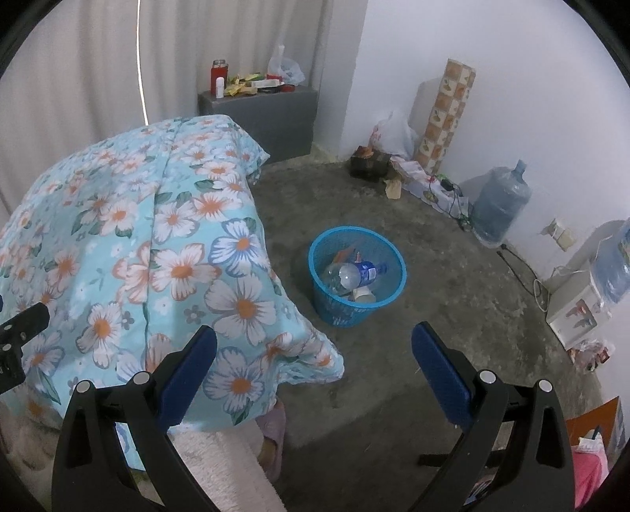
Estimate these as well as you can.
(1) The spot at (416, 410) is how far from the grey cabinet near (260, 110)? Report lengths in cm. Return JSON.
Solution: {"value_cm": 131.1}
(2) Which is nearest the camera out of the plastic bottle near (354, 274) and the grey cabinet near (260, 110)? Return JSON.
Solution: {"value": "plastic bottle"}
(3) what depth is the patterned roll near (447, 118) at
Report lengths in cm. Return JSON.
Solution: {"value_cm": 97.4}
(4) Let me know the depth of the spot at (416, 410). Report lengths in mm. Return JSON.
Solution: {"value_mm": 559}
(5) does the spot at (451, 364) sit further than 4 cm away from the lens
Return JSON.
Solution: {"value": true}
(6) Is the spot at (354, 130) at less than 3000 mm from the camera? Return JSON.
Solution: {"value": true}
